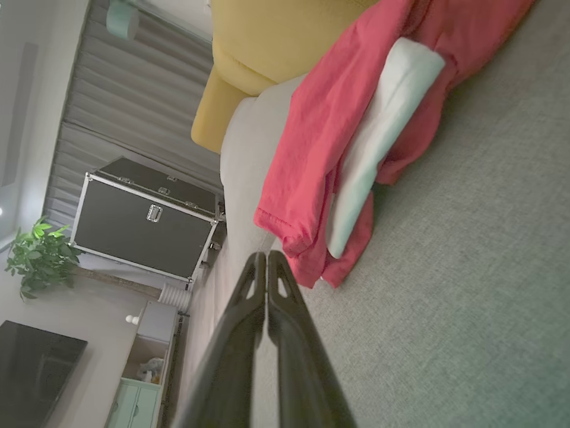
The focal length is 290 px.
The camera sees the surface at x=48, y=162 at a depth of 10 ft.
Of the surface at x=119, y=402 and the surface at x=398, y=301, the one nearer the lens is the surface at x=398, y=301.
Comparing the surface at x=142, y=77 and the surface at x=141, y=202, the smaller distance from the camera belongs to the surface at x=141, y=202.
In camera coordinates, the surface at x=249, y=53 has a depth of 4 ft.
